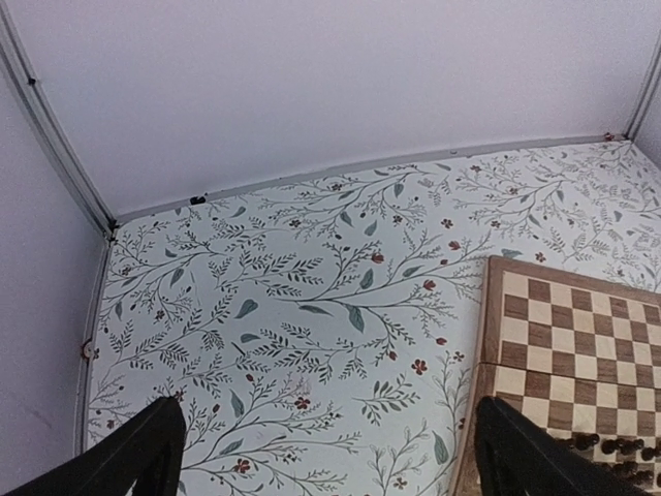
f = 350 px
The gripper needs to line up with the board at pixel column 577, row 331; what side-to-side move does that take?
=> right: 28.5 cm
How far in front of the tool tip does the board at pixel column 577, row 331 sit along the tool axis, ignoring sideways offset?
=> 18.9 cm
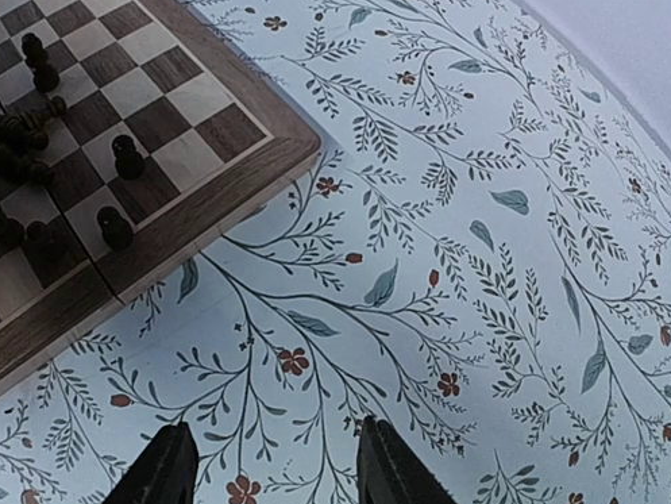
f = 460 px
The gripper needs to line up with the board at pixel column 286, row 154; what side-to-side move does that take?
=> right: 1.0 cm
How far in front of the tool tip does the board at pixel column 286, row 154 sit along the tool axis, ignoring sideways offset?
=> 18.2 cm
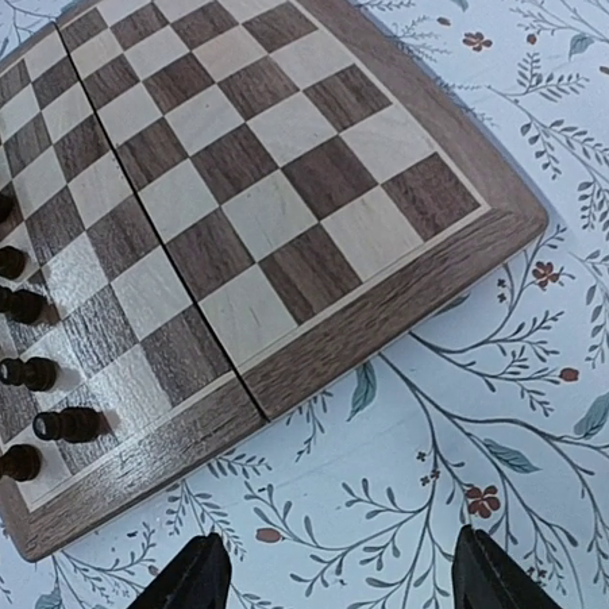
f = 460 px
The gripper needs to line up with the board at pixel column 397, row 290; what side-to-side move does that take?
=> right: 2.4 cm
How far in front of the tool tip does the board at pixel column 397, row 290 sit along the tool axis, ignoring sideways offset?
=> 10.0 cm
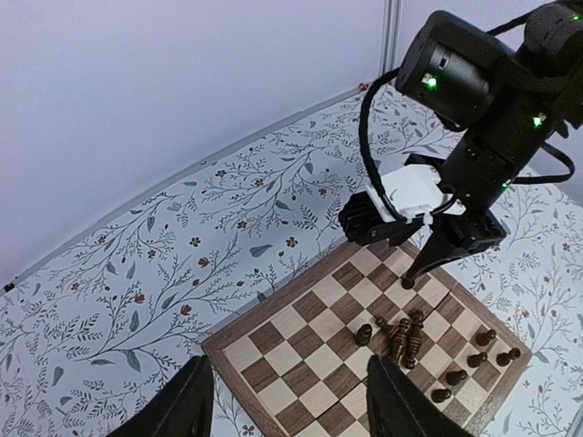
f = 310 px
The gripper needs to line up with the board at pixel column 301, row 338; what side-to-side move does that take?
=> right: 1.2 cm
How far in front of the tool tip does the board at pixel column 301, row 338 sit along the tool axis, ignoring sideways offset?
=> 16.9 cm
